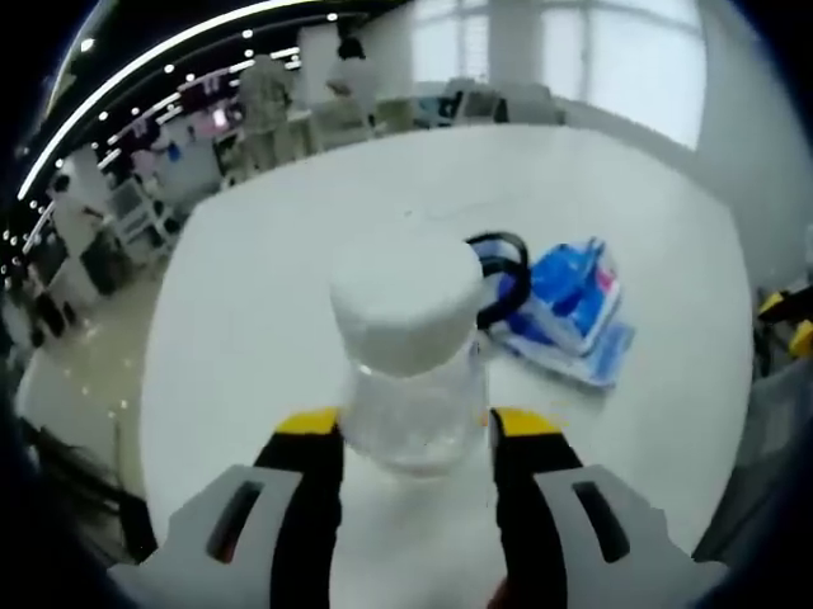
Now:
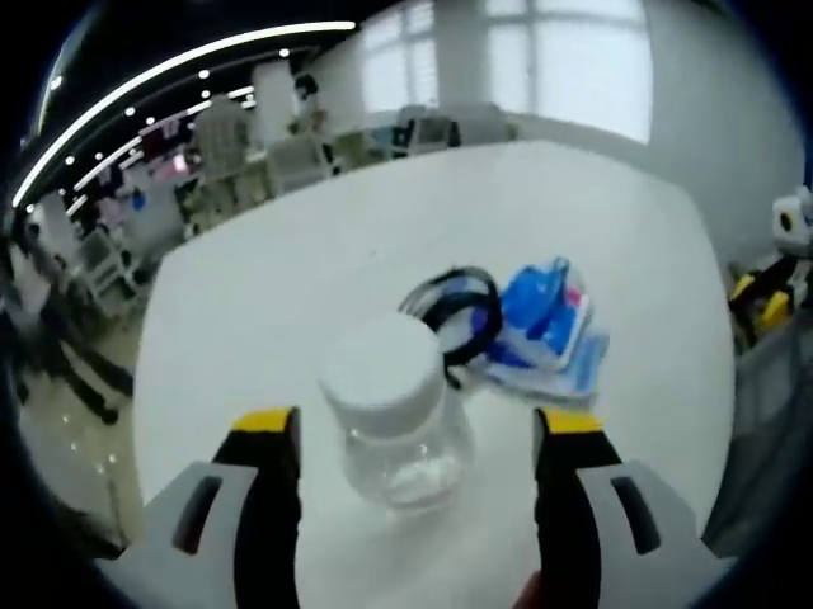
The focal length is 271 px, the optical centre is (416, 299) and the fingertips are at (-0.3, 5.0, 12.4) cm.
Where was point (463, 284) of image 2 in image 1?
[495, 249]
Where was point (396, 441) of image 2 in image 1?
[404, 382]
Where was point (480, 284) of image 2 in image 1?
[513, 251]
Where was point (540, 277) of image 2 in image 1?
[573, 255]
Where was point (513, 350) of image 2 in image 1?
[537, 325]
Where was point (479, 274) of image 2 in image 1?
[512, 240]
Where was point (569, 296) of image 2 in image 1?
[600, 279]
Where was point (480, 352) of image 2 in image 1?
[503, 319]
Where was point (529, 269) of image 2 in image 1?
[563, 247]
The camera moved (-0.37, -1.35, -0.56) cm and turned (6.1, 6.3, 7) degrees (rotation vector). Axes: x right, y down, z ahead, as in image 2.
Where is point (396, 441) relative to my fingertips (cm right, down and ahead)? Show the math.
Match in image 1: (404, 382)
Lens distortion: too large to triangulate
Depth by eye ≈ 9.3 cm
Right of the camera ≈ -0.7 cm
Down from the camera ≈ 5.4 cm
Offset = (right, down, depth) - fingertips = (-0.7, 5.4, 9.3) - (-0.3, 5.0, 12.4) = (-0.4, 0.4, -3.1) cm
Would the fingertips close on that exact spot? maybe
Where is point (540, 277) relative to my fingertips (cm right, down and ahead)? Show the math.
Match in image 1: (573, 255)
Lens distortion: too large to triangulate
Depth by eye ≈ 29.4 cm
Right of the camera ≈ 14.6 cm
Down from the camera ≈ -2.7 cm
Offset = (right, down, depth) - fingertips = (14.6, -2.7, 29.4) - (-0.3, 5.0, 12.4) = (14.9, -7.7, 17.0) cm
Would the fingertips close on that exact spot? no
